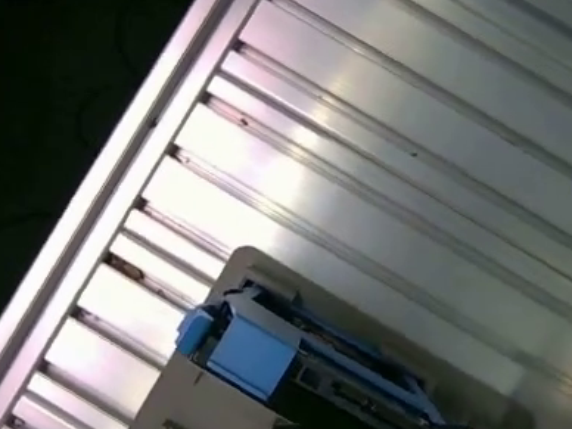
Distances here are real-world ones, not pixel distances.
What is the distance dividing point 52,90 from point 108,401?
3.307 ft

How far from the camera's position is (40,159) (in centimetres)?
123.5

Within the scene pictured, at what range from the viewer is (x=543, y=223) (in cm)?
36.5

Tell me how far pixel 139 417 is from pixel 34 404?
7.0cm

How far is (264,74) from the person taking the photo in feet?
1.256

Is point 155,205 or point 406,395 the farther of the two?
point 155,205

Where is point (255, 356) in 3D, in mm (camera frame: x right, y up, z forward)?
(-11, -51, 213)

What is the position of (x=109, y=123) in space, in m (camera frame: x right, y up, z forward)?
(-0.359, 0.187, 1.230)

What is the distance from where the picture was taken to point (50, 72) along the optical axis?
4.075 ft

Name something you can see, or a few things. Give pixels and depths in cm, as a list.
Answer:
- disk (305, 367): 21.6 cm

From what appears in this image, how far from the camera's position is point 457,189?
1.213ft

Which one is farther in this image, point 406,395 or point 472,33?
point 472,33

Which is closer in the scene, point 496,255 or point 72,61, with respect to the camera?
point 496,255

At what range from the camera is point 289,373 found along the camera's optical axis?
21.5 cm

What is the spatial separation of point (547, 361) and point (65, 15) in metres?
1.194

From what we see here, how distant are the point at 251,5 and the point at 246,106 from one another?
67mm

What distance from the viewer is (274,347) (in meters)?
0.213

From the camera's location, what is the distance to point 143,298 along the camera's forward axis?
1.243ft
